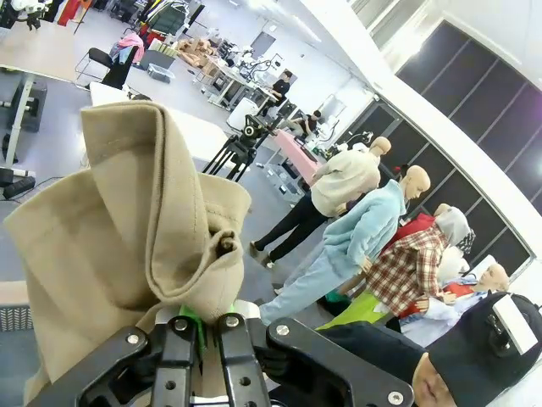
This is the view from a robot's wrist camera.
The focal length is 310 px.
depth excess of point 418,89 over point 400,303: 3.13 meters
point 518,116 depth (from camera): 3.91 meters
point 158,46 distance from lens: 4.68 meters
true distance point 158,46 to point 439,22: 5.37 meters
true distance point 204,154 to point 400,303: 1.62 meters
